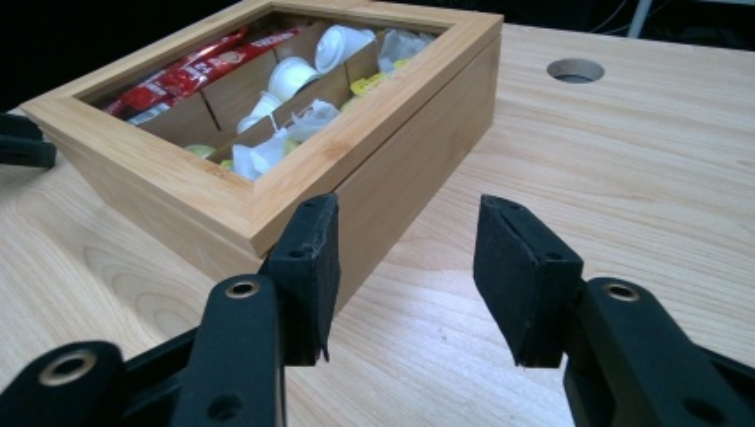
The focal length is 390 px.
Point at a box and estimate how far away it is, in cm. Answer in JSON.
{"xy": [381, 157], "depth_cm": 19.6}
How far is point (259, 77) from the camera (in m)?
0.294
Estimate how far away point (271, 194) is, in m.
0.156
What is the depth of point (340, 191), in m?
0.177
